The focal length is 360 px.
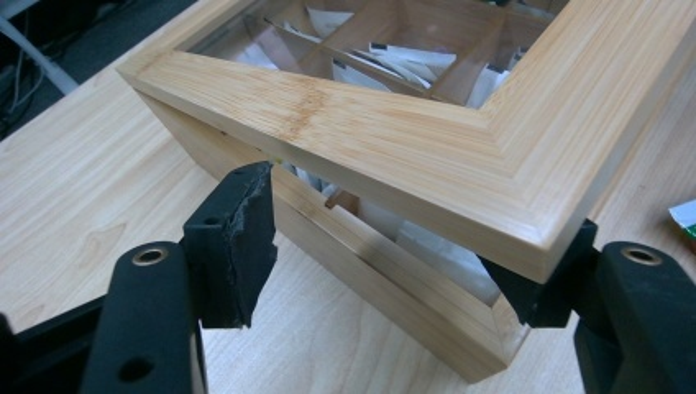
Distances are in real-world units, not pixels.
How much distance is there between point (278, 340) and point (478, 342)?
0.117 meters

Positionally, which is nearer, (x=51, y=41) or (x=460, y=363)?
(x=460, y=363)

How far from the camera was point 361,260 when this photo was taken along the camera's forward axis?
5.07 inches

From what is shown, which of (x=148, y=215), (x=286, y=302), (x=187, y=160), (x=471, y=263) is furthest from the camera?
(x=187, y=160)

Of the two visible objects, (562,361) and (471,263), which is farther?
(562,361)

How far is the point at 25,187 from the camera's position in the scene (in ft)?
0.925

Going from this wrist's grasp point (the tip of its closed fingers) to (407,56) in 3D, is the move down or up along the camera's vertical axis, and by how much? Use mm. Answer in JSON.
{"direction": "up", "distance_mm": 74}

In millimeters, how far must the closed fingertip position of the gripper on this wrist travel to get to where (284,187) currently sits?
51

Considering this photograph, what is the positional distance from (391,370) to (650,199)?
0.172m

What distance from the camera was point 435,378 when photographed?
16.9 cm

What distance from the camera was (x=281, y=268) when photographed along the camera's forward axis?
0.211m

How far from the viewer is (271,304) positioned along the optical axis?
201mm

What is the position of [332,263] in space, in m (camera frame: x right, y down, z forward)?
(-0.008, 0.033, 0.178)

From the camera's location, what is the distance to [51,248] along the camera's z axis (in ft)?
0.808

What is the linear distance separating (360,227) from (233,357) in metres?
0.113

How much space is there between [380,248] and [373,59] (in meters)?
0.120

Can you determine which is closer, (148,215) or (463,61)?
(463,61)

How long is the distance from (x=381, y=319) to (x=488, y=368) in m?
0.071

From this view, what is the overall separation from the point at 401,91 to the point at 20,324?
10.51 inches

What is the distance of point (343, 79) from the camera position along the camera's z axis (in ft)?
0.627

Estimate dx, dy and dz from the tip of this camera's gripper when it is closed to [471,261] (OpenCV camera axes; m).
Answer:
(0.038, 0.027, 0.014)

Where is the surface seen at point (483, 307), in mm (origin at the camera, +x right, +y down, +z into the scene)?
(43, 35, 112)

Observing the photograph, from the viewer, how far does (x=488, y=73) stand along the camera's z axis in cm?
19.3

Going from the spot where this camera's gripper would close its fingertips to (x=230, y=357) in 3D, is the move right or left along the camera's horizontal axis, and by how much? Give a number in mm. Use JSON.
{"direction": "left", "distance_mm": 67}

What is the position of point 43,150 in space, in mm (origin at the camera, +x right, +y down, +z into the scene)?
(-262, -41, 303)

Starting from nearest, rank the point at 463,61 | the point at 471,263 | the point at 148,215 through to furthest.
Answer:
the point at 471,263
the point at 463,61
the point at 148,215

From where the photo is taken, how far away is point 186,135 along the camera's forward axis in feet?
0.697
